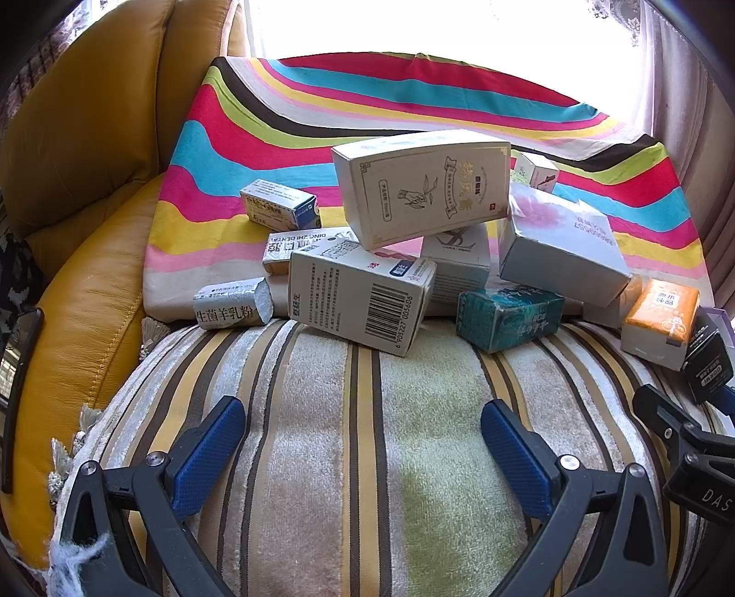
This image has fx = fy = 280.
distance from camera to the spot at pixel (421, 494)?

It's 7.7 cm away.

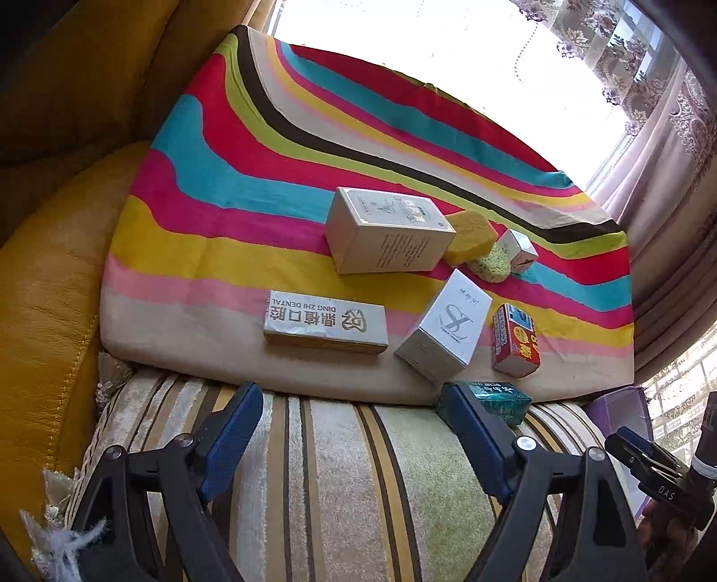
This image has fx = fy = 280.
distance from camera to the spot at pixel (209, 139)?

It's 21.2 cm away.

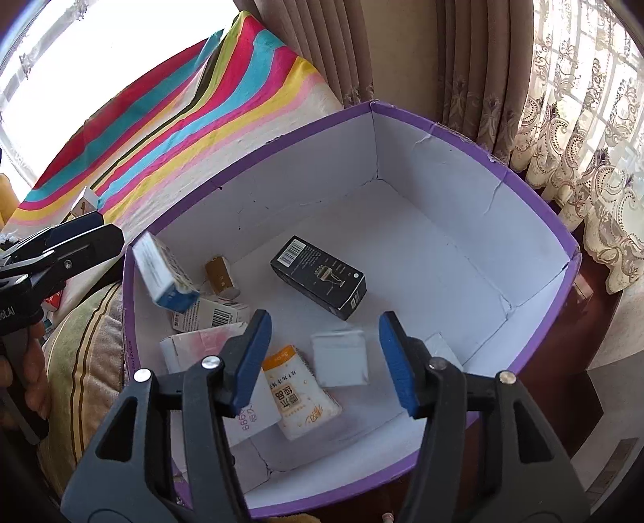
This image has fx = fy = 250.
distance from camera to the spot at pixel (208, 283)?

It's 27.4 cm away.

